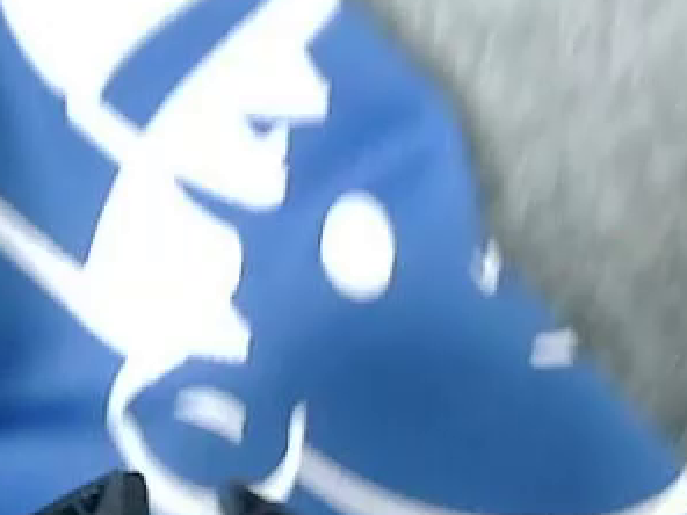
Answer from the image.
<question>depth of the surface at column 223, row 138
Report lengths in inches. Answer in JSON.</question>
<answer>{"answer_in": 5.4}</answer>
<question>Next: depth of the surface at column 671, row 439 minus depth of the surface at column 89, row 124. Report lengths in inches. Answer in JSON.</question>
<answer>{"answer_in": 1.1}</answer>
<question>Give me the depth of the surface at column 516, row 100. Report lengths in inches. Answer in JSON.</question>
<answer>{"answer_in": 5.7}</answer>
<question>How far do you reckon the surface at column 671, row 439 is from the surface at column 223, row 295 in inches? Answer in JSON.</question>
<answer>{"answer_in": 2.8}</answer>
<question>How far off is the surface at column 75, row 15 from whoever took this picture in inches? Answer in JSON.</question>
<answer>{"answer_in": 5.1}</answer>
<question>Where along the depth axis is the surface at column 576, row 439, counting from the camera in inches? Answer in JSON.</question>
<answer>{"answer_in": 5.9}</answer>
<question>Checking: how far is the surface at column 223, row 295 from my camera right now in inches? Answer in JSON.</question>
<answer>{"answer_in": 5.5}</answer>
